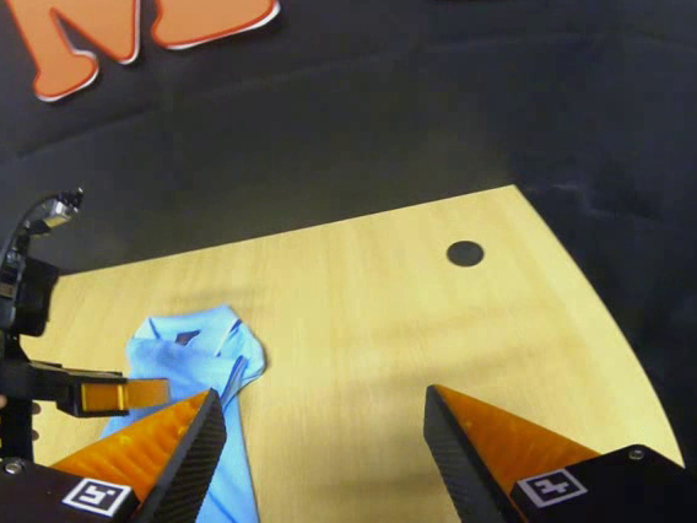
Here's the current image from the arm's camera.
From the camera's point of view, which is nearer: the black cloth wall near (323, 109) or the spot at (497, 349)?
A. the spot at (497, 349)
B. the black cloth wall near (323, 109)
A

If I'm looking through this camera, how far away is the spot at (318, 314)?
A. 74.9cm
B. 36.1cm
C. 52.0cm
C

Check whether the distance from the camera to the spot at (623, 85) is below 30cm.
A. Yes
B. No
B

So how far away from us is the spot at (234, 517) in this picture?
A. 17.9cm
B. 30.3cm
B

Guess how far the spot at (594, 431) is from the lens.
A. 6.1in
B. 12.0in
B

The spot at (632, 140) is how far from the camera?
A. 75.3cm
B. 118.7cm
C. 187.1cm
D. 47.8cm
D

